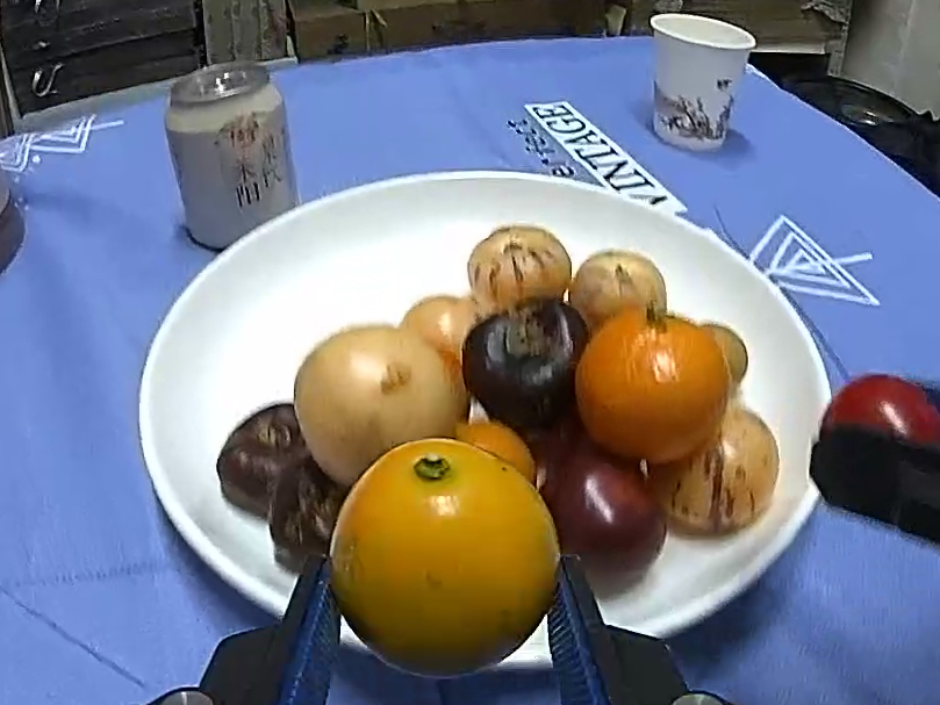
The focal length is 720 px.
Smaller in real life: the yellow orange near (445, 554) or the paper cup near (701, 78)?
the yellow orange
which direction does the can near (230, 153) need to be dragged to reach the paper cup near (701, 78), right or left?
right
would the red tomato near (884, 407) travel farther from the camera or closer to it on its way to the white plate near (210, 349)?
farther
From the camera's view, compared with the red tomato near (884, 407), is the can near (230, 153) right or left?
left
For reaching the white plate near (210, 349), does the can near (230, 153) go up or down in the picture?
down
